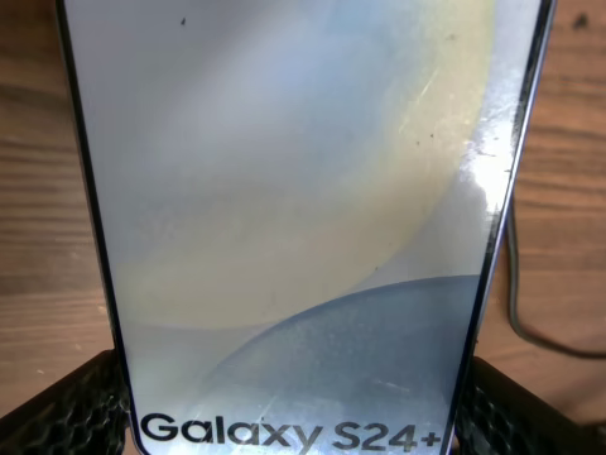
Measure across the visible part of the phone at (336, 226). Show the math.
Actual span ≈ 7.1 cm
Opposite edges: (94, 226), (500, 226)
Apparent span = 500 - 94 = 406 px
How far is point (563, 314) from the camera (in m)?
0.24
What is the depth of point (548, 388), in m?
0.33
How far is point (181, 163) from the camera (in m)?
0.07
